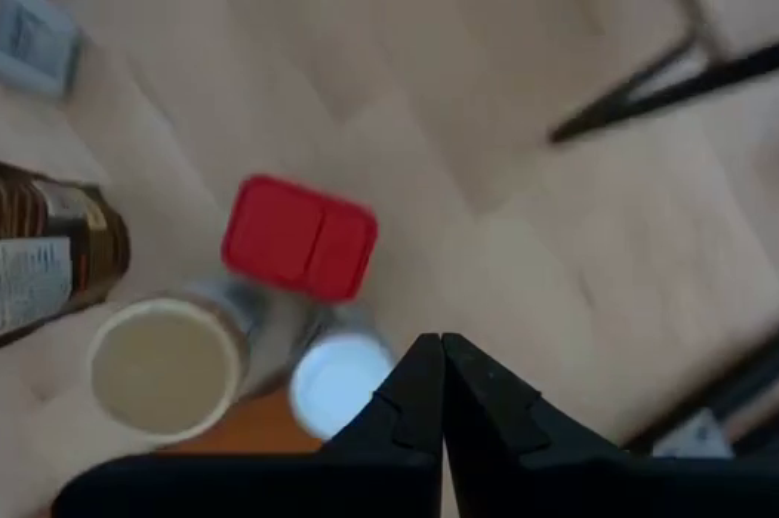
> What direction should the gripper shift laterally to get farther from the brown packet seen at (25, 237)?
Right.
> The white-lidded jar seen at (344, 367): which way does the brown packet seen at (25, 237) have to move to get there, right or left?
Right.
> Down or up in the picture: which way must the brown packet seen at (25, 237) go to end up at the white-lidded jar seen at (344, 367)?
Down.
